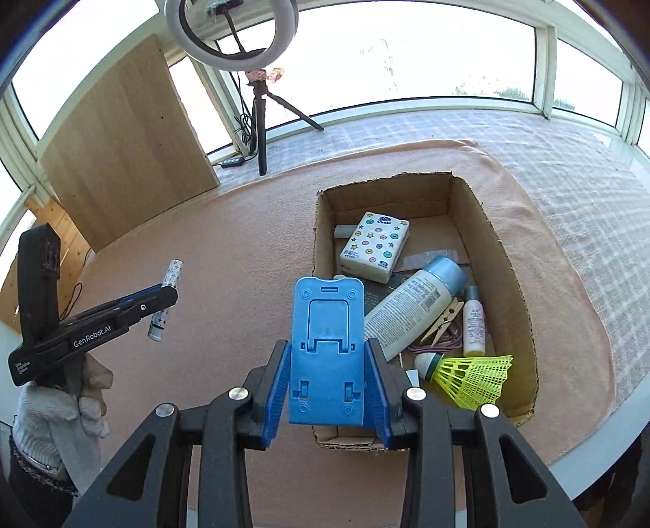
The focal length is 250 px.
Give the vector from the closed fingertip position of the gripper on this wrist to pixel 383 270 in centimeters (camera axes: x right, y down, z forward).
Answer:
(5.4, -4.8, 10.7)

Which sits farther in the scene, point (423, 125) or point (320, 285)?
point (423, 125)

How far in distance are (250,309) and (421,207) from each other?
245mm

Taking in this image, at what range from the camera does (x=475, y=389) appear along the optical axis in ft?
0.469

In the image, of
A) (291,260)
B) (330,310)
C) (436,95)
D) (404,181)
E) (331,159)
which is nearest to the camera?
(330,310)

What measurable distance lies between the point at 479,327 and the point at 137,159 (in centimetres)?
68.2

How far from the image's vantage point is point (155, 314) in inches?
7.84

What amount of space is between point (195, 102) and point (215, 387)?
61.6 centimetres

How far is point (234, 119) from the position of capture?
455mm

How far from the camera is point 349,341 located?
4.60 inches

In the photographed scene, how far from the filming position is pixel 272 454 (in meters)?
0.198

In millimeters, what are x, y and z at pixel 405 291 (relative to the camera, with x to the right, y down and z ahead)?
(72, 8, 220)

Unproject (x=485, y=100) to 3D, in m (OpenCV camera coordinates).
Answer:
(0.444, -0.504, 0.452)

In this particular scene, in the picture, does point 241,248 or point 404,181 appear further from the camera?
point 241,248

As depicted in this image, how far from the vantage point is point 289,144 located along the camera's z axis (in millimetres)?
508

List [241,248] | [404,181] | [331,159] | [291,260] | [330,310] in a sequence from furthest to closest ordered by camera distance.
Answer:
1. [331,159]
2. [241,248]
3. [291,260]
4. [404,181]
5. [330,310]

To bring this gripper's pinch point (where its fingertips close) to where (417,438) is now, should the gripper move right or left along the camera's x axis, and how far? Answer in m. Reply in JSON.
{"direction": "right", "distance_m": 0.025}

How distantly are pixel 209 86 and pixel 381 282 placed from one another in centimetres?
53.0

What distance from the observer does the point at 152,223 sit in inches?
19.87

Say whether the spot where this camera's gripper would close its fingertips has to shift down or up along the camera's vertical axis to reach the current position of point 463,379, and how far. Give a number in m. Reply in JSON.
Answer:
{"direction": "down", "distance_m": 0.035}

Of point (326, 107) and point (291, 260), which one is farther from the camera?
point (326, 107)

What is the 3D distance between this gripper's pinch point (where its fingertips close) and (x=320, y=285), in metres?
0.035

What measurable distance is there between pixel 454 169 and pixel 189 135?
0.504 meters

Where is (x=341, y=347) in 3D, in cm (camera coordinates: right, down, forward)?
(0.7, 3.1, 11.6)

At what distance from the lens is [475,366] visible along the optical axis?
15.4 centimetres

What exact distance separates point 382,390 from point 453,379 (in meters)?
0.120

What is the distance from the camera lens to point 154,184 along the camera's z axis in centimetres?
45.5
